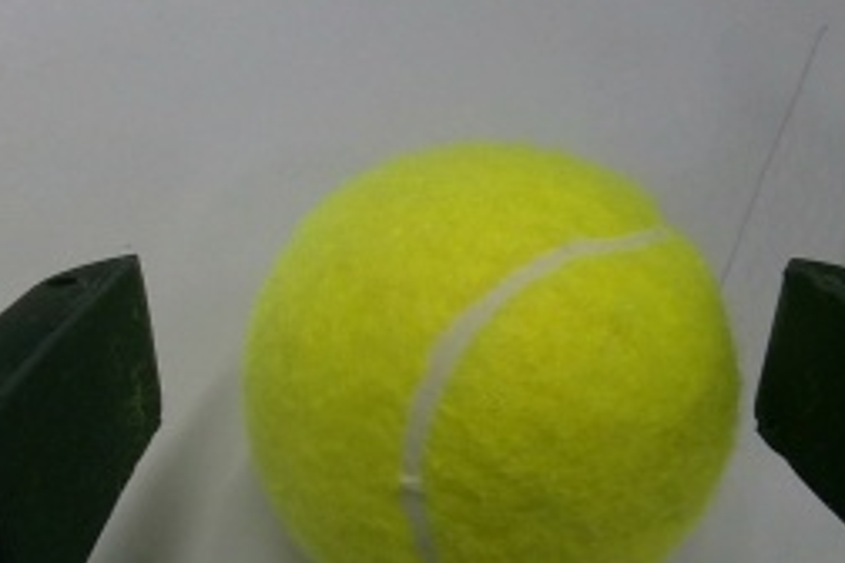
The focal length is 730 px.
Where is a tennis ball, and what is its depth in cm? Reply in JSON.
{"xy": [494, 366], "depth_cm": 7.3}
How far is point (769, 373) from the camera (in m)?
0.10
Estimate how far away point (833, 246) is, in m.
0.19
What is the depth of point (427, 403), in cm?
7.4
